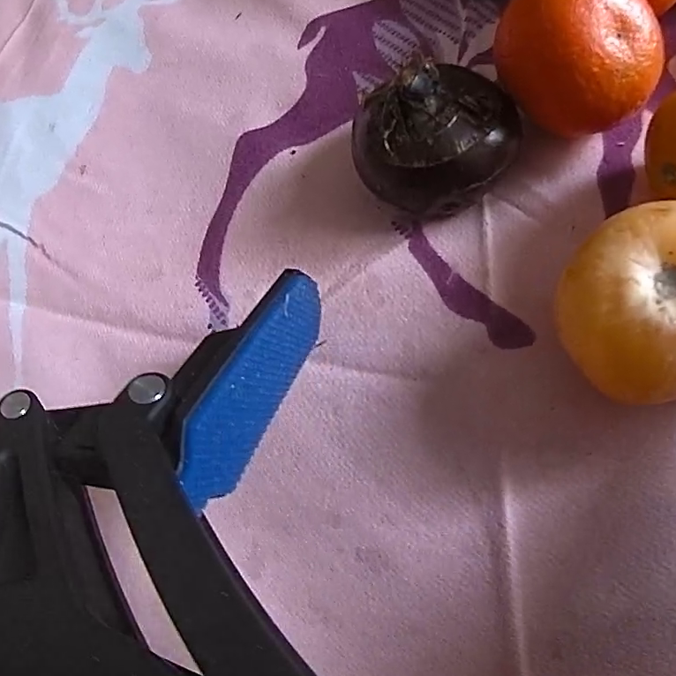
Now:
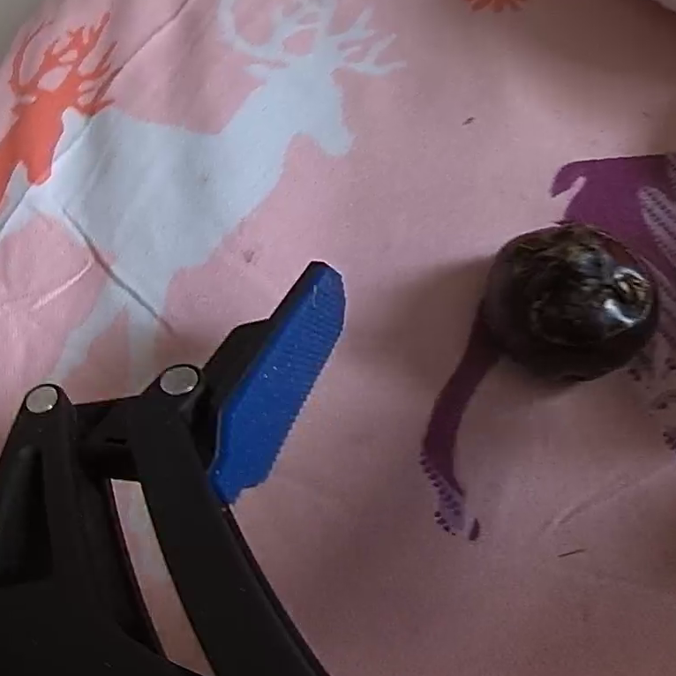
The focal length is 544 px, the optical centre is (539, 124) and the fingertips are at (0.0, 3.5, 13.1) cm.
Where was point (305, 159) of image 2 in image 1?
[119, 83]
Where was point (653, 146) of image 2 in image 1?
out of view
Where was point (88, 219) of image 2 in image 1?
out of view
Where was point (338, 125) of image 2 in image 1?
[141, 49]
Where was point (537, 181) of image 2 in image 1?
[286, 41]
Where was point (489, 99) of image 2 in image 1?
out of view
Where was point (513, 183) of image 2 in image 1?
[267, 48]
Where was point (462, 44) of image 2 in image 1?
out of view
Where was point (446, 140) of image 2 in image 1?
[220, 34]
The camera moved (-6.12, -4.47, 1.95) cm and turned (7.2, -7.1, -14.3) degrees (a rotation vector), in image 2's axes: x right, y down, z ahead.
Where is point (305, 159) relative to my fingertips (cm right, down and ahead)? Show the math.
Same point in image 1: (119, 83)
Lens distortion: too large to triangulate
Depth ≈ 17.3 cm
Right of the camera ≈ -8.0 cm
Down from the camera ≈ 1.2 cm
Offset = (right, down, depth) - fingertips = (-8.0, 1.2, 17.3) - (0.0, 3.5, 13.1) = (-8.0, -2.3, 4.2) cm
If I closed now, would that point be between the fingertips? no
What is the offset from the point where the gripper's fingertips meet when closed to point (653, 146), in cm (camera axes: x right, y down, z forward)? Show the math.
Same point in image 1: out of view, so can't triangulate
Depth ≈ 19.0 cm
Right of the camera = (x - centre x) * depth / focal length = (653 - 539) * 19.0 / 544 = 4.0 cm
Down from the camera = (y - centre y) * depth / focal length = (146 - 124) * 19.0 / 544 = 0.8 cm
Offset = (right, down, depth) - fingertips = (4.0, 0.8, 19.0) - (0.0, 3.5, 13.1) = (4.0, -2.7, 5.9) cm
If I closed now, would that point be between the fingertips? no
